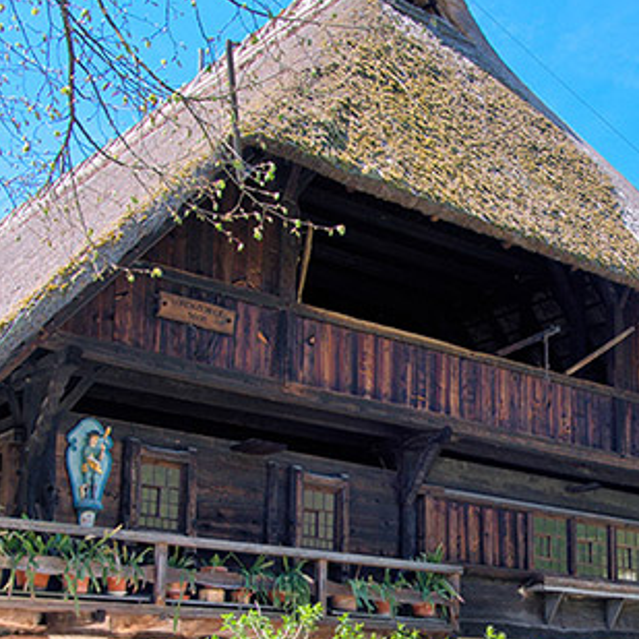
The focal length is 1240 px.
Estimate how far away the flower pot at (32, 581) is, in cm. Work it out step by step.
Edge pixels: (15, 577), (50, 577)
Real size ≈ 36.1 cm
Apparent size = 50 − 15 = 35 px
Distance from the camera = focal length × real size / apparent size = 1240 × 36.1 / 35 = 1279.0 cm
